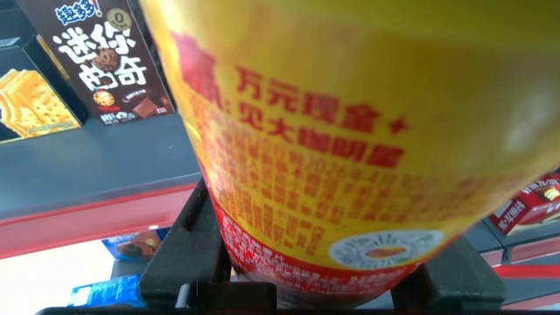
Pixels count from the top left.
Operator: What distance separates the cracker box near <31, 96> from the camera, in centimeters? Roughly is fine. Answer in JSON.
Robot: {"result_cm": 31}
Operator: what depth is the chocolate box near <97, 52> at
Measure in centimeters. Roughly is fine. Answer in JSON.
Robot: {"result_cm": 28}
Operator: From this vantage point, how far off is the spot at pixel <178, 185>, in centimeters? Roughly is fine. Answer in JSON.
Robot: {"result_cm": 28}
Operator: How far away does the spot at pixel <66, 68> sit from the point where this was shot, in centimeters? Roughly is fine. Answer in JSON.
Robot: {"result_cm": 29}
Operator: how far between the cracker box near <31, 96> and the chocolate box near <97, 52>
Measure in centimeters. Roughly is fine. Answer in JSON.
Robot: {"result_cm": 10}
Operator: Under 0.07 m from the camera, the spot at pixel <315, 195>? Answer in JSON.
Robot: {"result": true}
